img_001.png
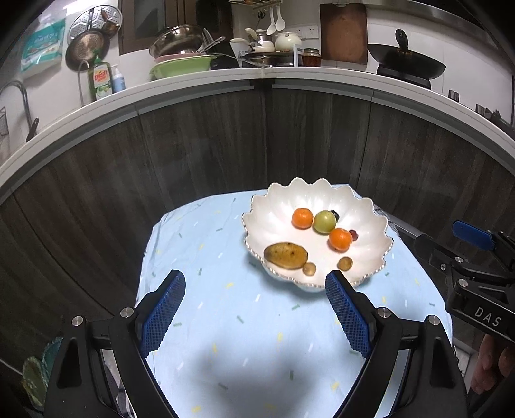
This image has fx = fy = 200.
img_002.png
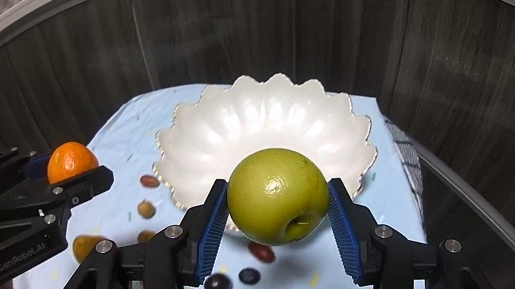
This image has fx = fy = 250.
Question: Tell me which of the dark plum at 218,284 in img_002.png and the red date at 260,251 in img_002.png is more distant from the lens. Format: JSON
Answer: {"result": "red date"}

